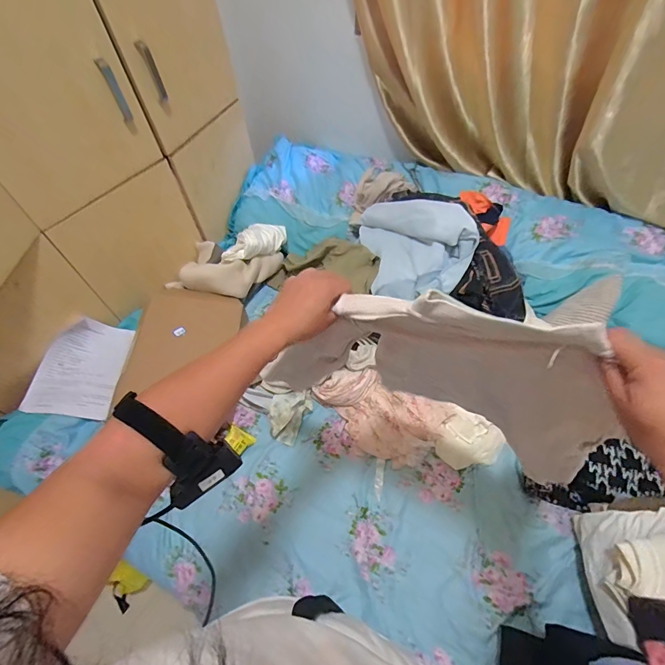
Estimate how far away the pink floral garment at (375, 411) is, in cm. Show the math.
Edge pixels: (312, 390), (433, 446)
True size ≈ 33.8 cm
Size in pixels = √((433 - 312)² + (446 - 390)²) = 133 px
Focal length ≈ 380 px
Distance from the camera = focal length · true size / size in pixels = 380 · 33.8 / 133 = 96.6 cm
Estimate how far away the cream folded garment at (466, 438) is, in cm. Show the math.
Edge pixels: (441, 425), (495, 461)
True size ≈ 15.7 cm
Size in pixels = √((495 - 441)² + (461 - 425)²) = 65 px
Distance from the camera = focal length · true size / size in pixels = 380 · 15.7 / 65 = 91.8 cm
